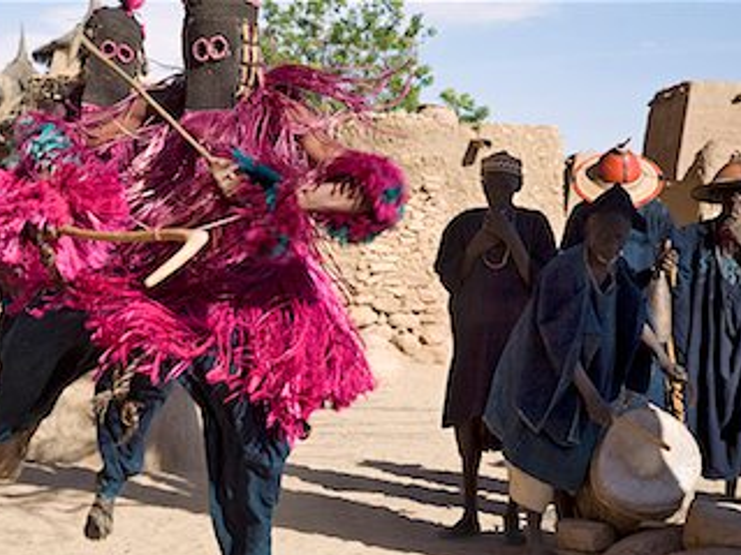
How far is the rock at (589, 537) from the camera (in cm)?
557.4
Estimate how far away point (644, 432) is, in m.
5.463
